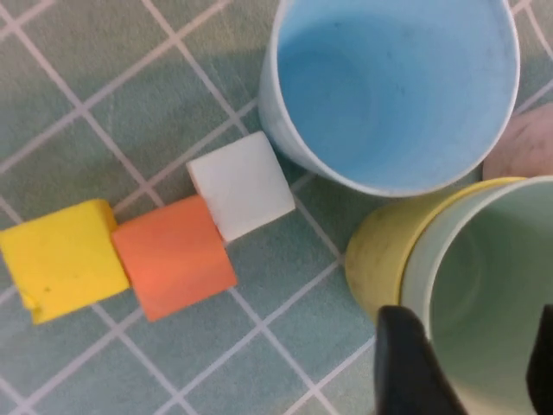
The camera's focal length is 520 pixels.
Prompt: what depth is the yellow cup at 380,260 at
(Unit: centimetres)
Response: 18.5 cm

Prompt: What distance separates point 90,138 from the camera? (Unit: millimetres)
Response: 217 mm

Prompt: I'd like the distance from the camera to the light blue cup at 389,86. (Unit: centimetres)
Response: 21.9 cm

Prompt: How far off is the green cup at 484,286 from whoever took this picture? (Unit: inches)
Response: 9.0 in

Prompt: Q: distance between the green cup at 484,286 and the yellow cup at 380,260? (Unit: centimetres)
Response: 7.2 cm

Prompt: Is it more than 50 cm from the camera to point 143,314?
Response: Nope

